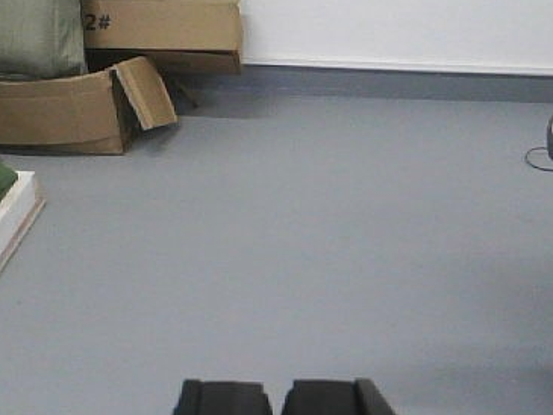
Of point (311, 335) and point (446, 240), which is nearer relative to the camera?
point (311, 335)

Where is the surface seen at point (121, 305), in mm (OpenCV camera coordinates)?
(-337, 214, 1633)

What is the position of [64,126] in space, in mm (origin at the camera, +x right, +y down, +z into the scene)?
(-616, -235, 2200)

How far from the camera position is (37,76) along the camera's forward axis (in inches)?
83.95

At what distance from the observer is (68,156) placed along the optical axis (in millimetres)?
2276

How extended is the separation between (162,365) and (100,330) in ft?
0.587

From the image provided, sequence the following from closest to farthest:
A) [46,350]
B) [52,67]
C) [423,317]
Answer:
[46,350], [423,317], [52,67]

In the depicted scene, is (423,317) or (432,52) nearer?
(423,317)

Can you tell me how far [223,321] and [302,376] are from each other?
0.869 ft

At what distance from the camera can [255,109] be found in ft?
8.573

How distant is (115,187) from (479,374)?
1132 millimetres

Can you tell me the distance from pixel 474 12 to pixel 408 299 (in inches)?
50.27

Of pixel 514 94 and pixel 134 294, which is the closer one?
pixel 134 294

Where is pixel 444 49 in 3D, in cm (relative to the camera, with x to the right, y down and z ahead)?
(58.0, -54.6, 262.7)

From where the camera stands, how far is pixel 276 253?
182.5 centimetres

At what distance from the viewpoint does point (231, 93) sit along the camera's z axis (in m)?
2.746

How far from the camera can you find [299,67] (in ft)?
8.810

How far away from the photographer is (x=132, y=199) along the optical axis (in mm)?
2051

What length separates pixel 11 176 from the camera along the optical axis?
1.892 m

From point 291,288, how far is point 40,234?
66.3cm

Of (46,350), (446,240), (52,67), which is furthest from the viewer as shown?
(52,67)

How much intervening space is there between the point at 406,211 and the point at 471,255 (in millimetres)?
244

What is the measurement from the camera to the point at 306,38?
8.677ft
